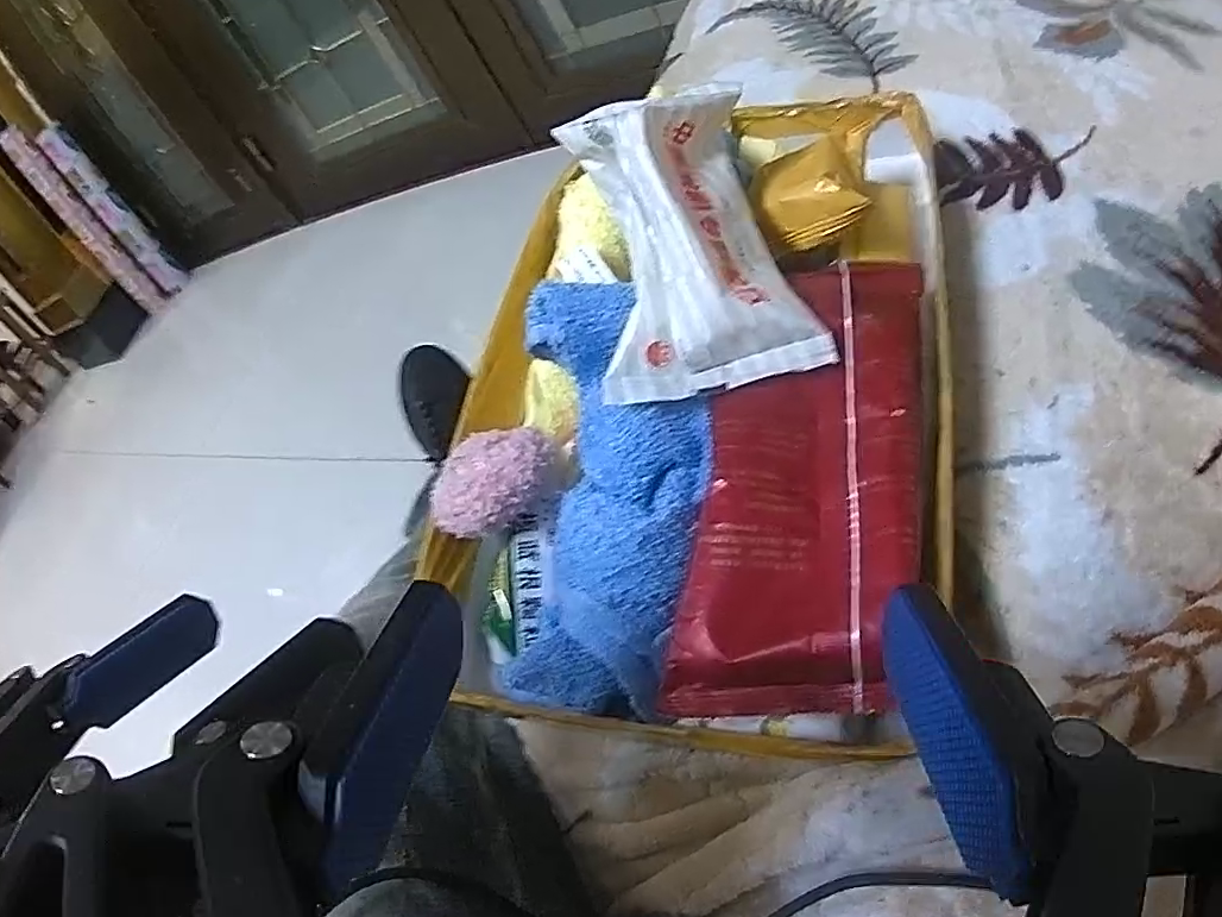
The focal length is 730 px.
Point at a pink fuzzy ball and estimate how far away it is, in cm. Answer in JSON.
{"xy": [497, 481], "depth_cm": 24.6}
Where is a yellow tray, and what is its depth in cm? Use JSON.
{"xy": [943, 356], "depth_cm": 23.0}
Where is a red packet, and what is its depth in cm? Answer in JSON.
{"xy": [800, 522], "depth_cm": 20.0}
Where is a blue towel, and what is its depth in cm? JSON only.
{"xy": [616, 510], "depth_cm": 22.5}
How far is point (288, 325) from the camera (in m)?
1.472
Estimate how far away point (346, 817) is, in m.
0.066
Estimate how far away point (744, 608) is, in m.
0.190
